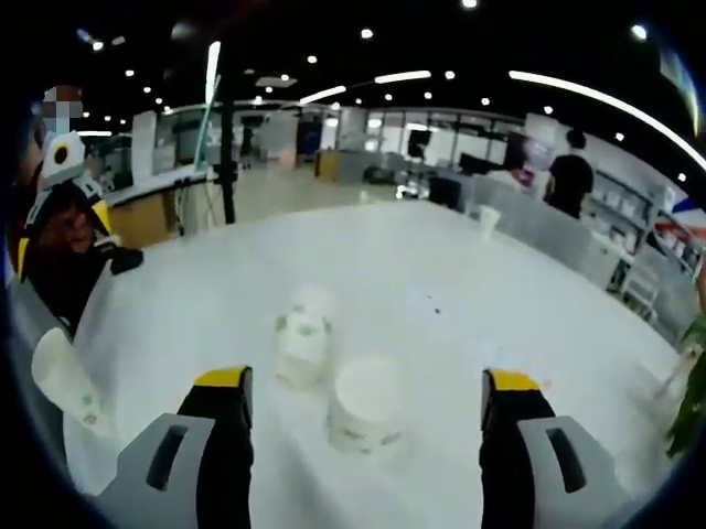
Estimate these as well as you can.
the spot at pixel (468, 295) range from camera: 37.8 cm
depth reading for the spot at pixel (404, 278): 40.4 cm
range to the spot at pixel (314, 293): 23.8 cm
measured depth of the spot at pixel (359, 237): 54.4 cm
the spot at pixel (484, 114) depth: 396.2 cm
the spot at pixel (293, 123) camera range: 469.6 cm
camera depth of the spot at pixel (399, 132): 489.1 cm
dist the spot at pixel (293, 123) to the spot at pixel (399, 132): 257.2 cm
